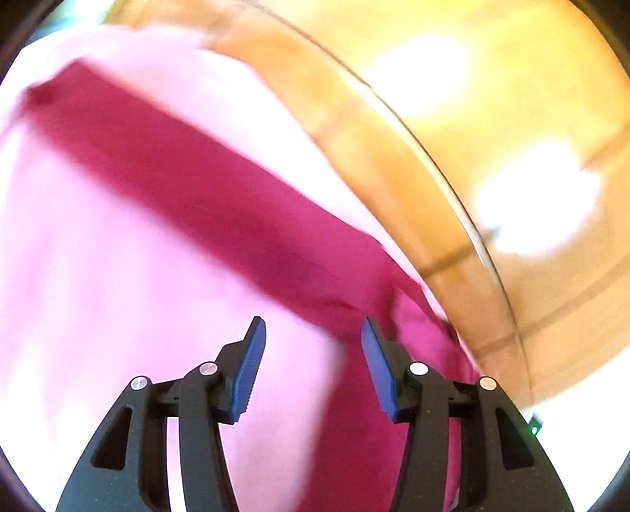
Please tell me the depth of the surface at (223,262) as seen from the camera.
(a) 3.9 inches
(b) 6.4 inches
(b) 6.4 inches

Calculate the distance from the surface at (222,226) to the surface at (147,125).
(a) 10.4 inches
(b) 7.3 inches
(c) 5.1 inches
(c) 5.1 inches

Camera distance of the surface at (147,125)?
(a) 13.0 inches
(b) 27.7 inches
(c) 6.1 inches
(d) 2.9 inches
(c) 6.1 inches

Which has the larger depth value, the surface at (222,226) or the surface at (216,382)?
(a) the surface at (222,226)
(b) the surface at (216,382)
(a) the surface at (222,226)

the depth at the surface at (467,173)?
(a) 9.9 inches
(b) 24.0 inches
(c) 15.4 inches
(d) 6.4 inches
(c) 15.4 inches

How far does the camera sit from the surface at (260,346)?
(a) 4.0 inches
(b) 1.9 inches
(a) 4.0 inches

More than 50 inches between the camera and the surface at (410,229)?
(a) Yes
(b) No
(b) No

